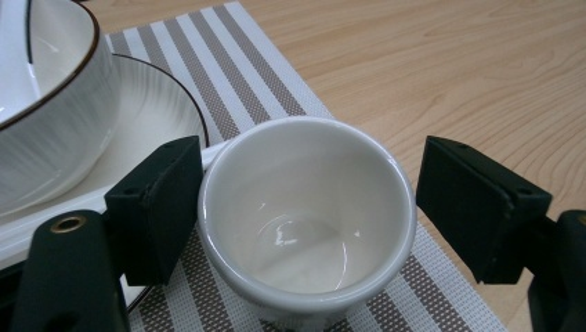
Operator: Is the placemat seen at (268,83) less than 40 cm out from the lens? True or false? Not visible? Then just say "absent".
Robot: True
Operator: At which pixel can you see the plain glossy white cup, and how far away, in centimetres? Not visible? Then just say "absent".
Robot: (308,213), 12.8 cm
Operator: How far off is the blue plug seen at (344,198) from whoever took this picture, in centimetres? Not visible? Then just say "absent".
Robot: absent
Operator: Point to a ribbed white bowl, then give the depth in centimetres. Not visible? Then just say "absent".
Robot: (49,97), 10.0 cm
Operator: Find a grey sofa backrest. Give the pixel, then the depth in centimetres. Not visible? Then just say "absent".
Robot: absent
